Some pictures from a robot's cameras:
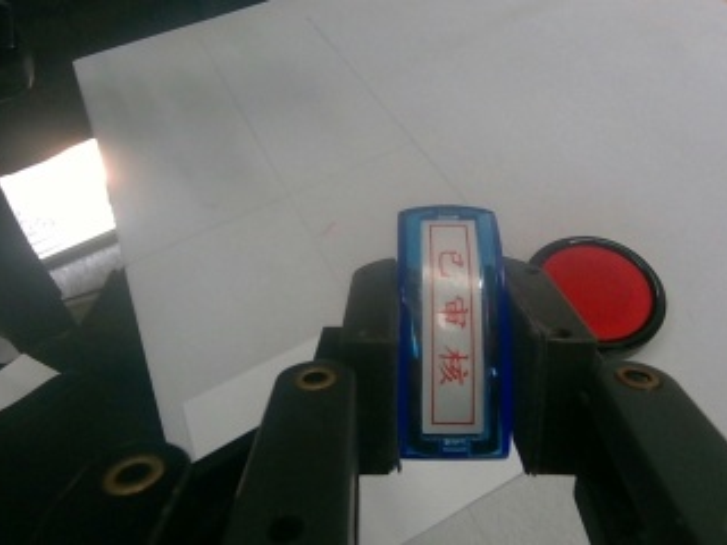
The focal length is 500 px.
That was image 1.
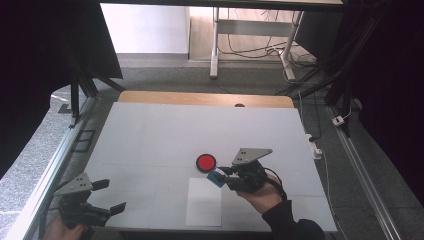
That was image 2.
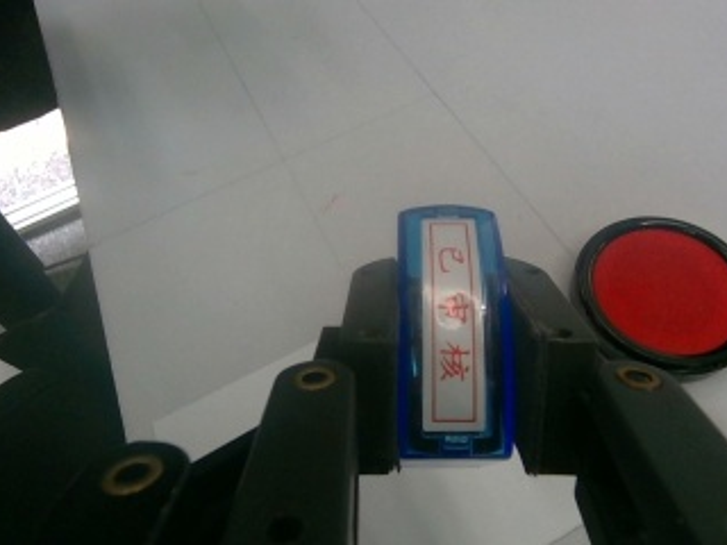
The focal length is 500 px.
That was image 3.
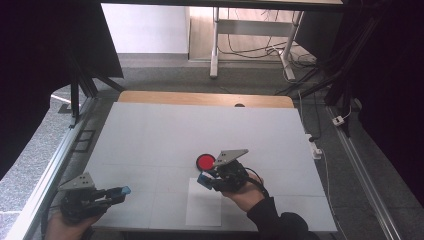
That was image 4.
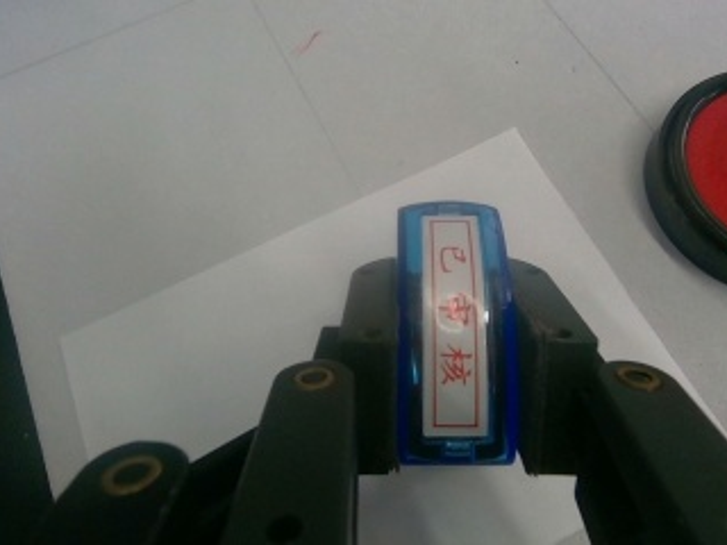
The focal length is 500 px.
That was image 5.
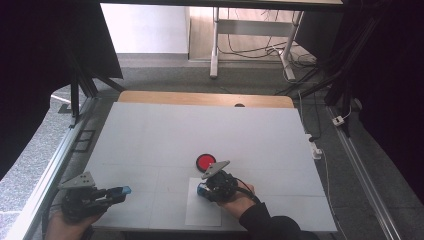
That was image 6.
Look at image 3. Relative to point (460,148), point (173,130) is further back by 0.040 m.
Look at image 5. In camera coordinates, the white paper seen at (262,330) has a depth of 0.142 m.
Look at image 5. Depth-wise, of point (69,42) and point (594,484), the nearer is point (594,484).
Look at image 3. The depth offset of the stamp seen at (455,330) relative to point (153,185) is -0.185 m.
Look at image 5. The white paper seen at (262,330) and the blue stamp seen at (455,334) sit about 0.072 m from each other.
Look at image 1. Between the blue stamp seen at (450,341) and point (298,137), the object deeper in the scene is point (298,137).
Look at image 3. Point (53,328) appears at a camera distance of 0.301 m.
